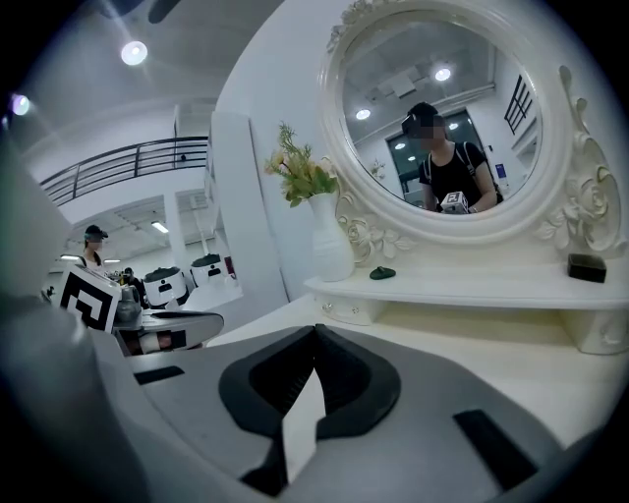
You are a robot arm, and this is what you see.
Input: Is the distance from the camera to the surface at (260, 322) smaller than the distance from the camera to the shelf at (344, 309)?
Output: No
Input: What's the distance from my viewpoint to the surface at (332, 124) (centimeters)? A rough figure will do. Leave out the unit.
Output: 32
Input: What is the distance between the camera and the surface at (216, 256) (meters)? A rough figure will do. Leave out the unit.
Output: 1.74
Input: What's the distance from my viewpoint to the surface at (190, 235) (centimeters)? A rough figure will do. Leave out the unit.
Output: 264
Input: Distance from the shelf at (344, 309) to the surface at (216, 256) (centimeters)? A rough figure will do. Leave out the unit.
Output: 198
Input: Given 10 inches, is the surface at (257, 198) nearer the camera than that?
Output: No
